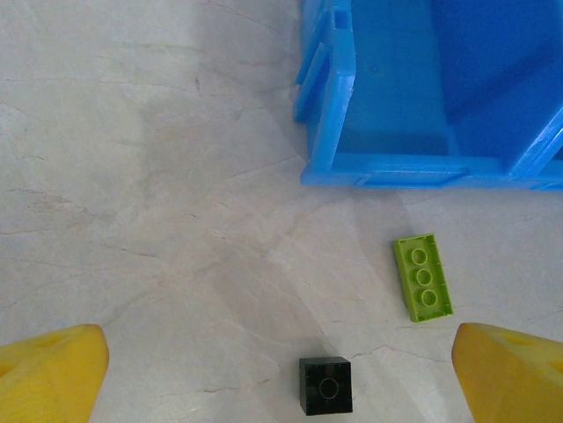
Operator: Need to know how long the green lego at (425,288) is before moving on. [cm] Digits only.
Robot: 6.3
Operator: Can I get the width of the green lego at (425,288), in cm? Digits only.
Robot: 3.3
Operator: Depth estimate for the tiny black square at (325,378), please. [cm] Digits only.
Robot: 22.9
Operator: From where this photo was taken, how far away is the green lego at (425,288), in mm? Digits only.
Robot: 266
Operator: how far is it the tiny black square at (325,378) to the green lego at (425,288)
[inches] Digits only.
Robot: 4.1
